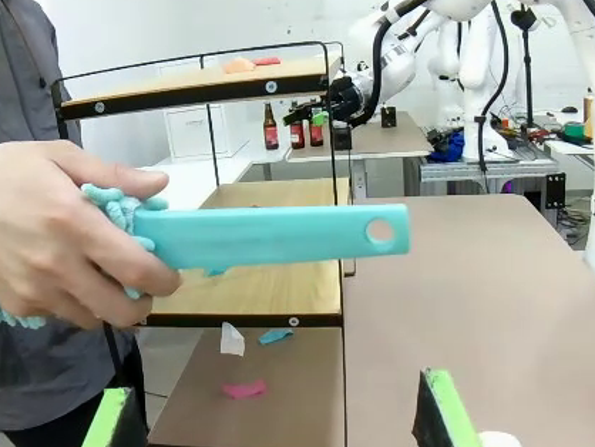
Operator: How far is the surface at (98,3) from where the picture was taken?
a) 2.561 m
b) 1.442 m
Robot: a)
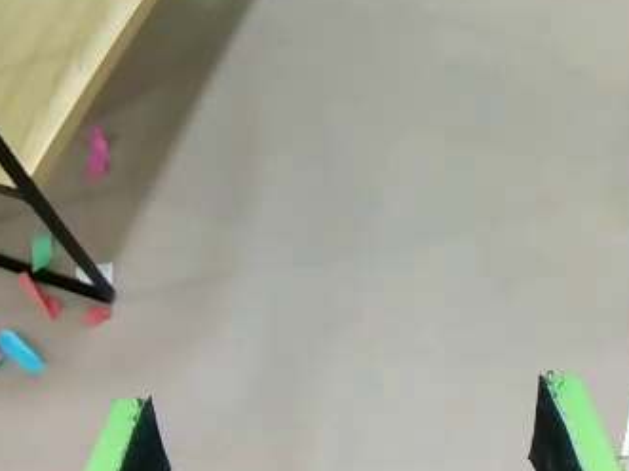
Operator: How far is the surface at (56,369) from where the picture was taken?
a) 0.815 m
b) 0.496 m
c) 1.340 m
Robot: b)
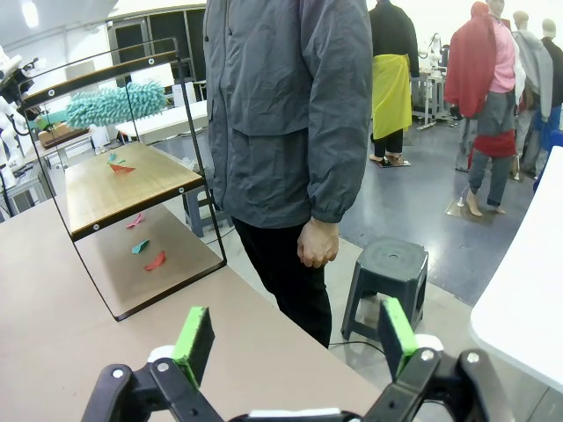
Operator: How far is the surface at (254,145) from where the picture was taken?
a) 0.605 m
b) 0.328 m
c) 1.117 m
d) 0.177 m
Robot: a)
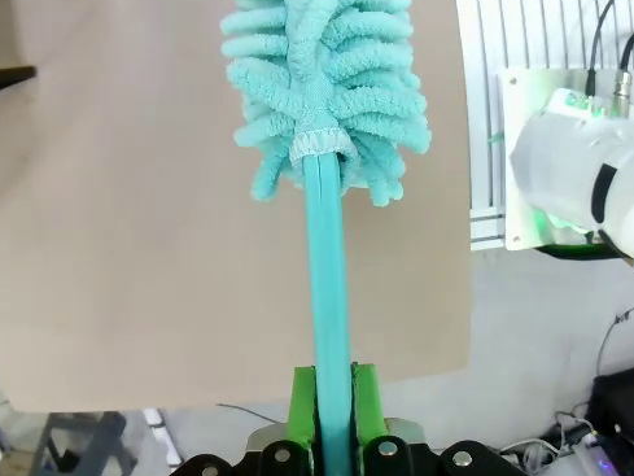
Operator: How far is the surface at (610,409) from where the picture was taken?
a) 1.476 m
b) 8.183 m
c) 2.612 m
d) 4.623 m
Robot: a)
